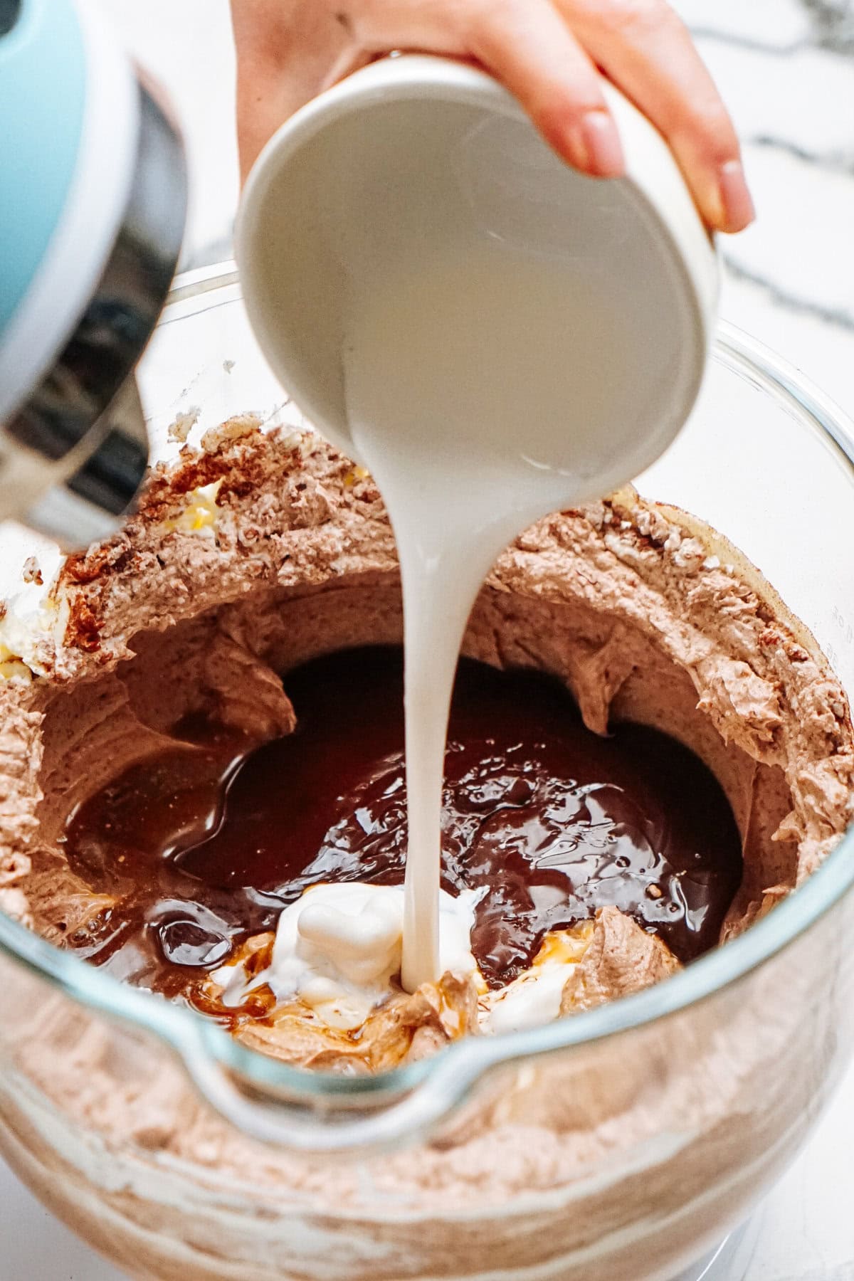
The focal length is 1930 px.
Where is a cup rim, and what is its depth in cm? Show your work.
Pixel: (480, 87)
Opposite edges: (242, 195), (699, 218)
Size in pixels = √((699 - 242)² + (218 - 195)²) = 458 px
Actual size ≈ 8.5 cm
Depth = focal length × actual size / size in pixels = 1930 × 8.5 / 458 = 35.8 cm
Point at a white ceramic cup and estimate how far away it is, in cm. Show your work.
Pixel: (489, 190)
Opposite edges: (248, 182), (716, 297)
Size in pixels = √((716 - 248)² + (297 - 182)²) = 482 px
Actual size ≈ 9.6 cm
Depth = focal length × actual size / size in pixels = 1930 × 9.6 / 482 = 38.4 cm
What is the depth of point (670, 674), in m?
0.509
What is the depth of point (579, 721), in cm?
52.3
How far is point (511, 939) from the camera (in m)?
0.477
